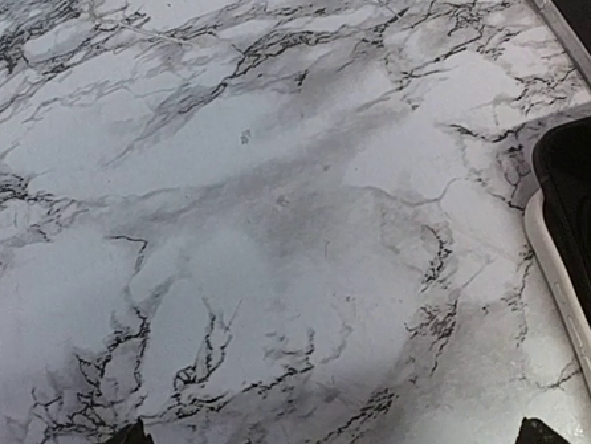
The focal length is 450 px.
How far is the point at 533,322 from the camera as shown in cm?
13.2

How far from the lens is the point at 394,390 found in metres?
0.130

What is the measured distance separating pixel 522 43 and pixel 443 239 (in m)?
0.099

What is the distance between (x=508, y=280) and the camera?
0.137 m

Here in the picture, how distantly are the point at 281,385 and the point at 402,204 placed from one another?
71 mm

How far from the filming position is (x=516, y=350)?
13.0 centimetres

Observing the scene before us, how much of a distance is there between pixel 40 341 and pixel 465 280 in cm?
15.1

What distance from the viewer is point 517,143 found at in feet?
0.496

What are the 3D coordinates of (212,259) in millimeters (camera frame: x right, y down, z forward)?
(-27, 12, 146)

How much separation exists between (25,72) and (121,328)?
5.21 inches

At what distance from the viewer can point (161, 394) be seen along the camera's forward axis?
0.439ft

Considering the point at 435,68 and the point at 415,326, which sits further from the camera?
the point at 435,68

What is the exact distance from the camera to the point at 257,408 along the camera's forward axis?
0.131m

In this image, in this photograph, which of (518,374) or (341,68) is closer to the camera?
(518,374)

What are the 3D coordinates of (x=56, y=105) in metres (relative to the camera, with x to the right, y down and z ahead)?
(-0.104, -0.050, 0.171)

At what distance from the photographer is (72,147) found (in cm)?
16.4

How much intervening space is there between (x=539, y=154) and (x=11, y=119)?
214mm

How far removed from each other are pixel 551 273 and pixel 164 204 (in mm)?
134

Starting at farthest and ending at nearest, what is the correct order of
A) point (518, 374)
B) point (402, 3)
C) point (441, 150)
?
1. point (402, 3)
2. point (441, 150)
3. point (518, 374)

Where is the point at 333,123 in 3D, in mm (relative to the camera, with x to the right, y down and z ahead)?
(13, -35, 158)

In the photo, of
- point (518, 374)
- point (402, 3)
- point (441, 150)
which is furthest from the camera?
point (402, 3)

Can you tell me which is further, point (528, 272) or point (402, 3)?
point (402, 3)

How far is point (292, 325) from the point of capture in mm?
138
